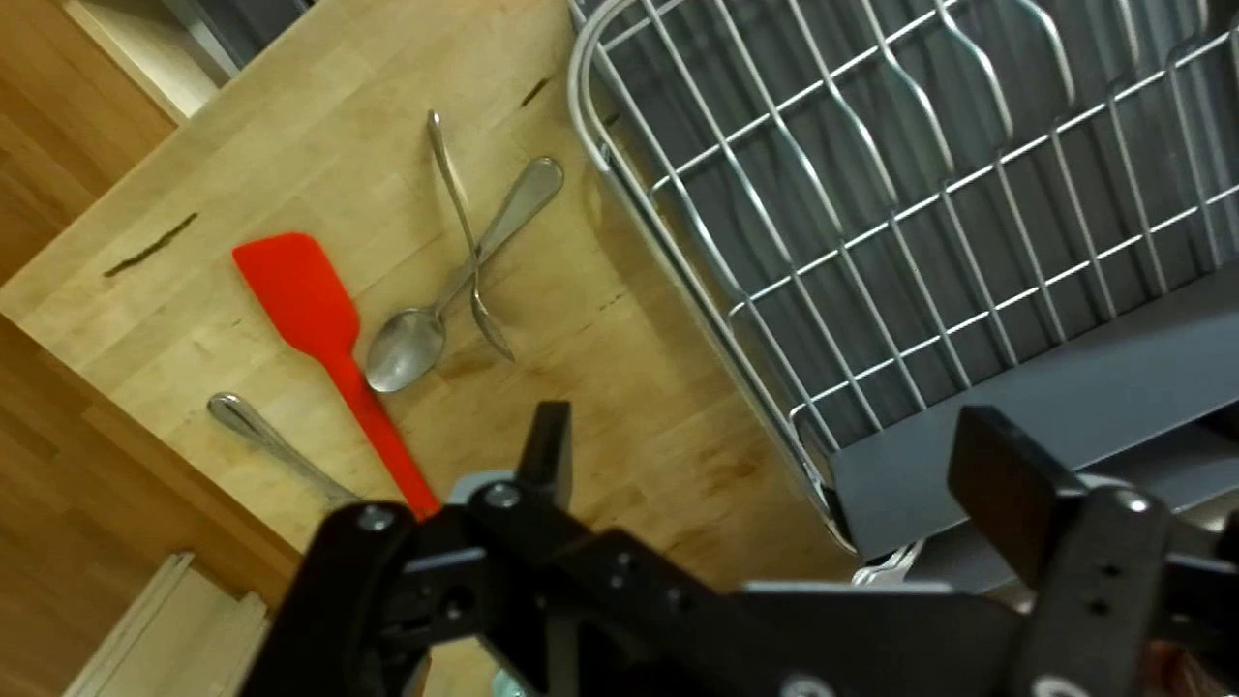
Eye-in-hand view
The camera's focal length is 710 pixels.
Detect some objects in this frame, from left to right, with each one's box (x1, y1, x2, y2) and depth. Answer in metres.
1. silver spoon: [207, 392, 360, 508], 0.510 m
2. red spatula: [232, 232, 440, 519], 0.459 m
3. silver spoon: [365, 157, 563, 393], 0.468 m
4. silver spoon: [427, 110, 514, 361], 0.480 m
5. metal dish rack: [568, 0, 1239, 559], 0.403 m

